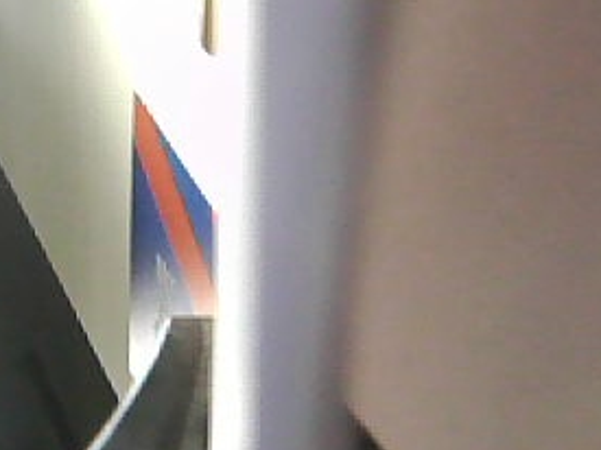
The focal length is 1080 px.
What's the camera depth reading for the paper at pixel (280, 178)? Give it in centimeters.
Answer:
Depth: 6.8 centimetres.
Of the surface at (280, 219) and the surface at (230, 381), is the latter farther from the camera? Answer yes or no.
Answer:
Yes.
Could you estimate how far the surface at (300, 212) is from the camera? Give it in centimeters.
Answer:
Its depth is about 7.5 centimetres.
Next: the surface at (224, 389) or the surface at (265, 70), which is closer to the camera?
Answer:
The surface at (265, 70) is the nearer one.
